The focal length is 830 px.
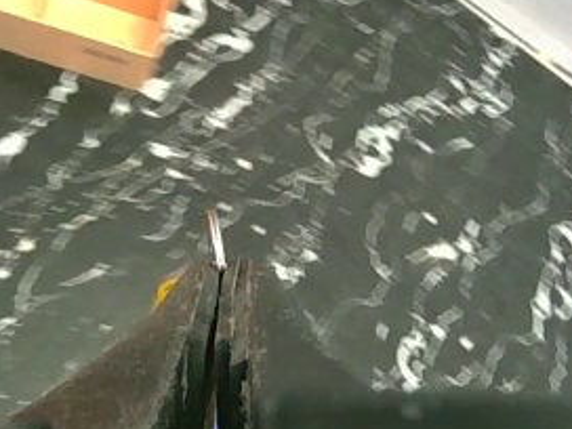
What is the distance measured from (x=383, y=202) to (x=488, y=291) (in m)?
0.093

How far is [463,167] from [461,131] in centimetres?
3.1

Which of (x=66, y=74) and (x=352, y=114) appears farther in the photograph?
(x=352, y=114)

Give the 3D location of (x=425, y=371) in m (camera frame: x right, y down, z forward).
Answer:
(0.089, 0.099, 0.532)

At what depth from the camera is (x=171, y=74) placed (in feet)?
1.884

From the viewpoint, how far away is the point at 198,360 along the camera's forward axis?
11.0 centimetres

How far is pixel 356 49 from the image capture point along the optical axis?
63.1 cm

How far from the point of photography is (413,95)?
0.627 metres

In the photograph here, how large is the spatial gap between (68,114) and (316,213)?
0.580 ft

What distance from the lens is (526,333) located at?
0.566m

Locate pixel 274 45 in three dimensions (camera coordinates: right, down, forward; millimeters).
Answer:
(-9, -126, 611)

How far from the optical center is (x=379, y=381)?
0.519 meters

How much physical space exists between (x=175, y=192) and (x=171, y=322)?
43.3 centimetres

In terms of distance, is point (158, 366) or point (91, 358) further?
point (91, 358)

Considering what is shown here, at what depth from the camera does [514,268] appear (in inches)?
23.01

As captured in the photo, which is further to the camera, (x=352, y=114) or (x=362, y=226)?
(x=352, y=114)

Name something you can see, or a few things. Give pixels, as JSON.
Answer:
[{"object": "thin silver blade", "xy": [215, 230]}]

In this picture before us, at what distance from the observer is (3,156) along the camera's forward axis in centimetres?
51.2
